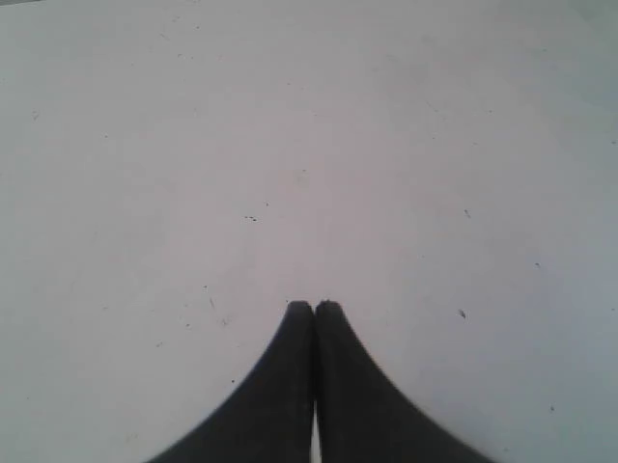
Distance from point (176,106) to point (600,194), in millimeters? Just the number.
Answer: 331
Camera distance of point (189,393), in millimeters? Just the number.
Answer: 244
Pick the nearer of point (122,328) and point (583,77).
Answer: point (122,328)
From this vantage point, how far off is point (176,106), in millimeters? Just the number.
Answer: 418
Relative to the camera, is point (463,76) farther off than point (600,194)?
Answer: Yes
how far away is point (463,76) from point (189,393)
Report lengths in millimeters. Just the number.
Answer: 326
